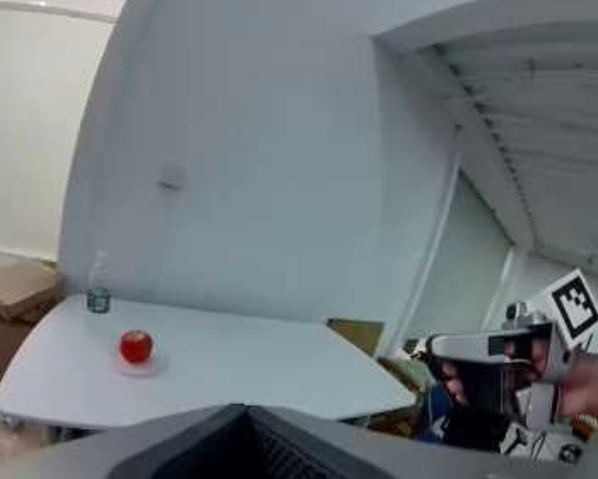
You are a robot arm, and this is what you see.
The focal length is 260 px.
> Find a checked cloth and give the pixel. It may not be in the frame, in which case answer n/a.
n/a
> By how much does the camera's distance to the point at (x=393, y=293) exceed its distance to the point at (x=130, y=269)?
102.8 centimetres
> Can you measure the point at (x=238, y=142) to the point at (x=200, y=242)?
42.4 centimetres
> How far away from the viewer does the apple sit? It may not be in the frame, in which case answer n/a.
46.4 centimetres
